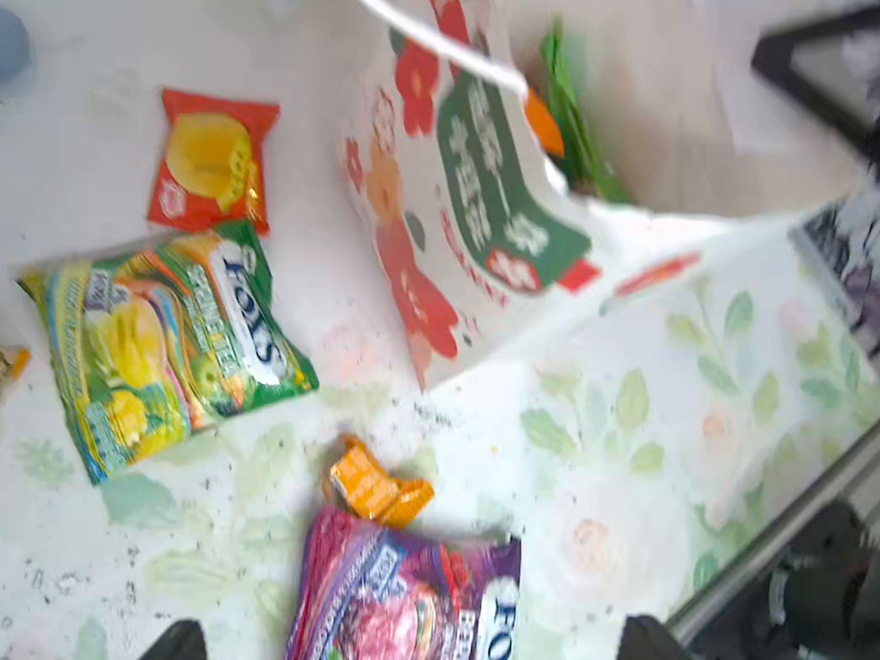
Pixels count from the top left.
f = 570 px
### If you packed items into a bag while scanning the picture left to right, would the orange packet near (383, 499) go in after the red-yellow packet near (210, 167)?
Yes

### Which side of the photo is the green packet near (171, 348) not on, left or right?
Right

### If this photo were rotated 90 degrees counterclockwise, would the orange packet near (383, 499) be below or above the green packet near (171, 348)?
Above

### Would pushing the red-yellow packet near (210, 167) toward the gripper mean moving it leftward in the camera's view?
No

